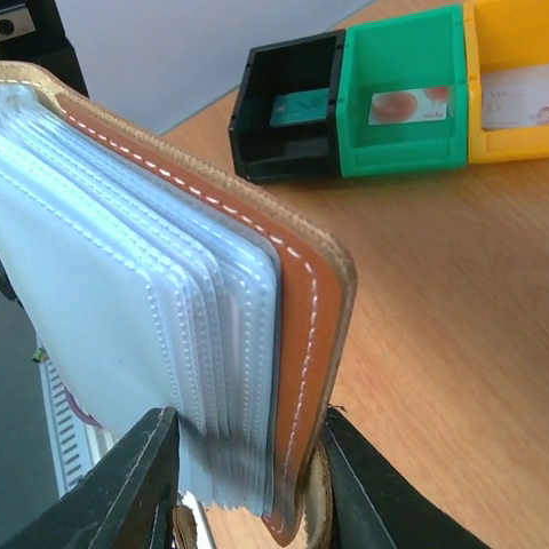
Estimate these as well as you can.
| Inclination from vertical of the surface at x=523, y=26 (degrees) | 13 |
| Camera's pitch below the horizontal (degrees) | 55 |
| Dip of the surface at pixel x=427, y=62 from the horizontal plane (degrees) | 80 |
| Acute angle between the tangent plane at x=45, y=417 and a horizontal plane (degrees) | 0 |
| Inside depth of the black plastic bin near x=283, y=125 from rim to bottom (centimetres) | 6.8 |
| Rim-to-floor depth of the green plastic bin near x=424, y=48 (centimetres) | 7.5 |
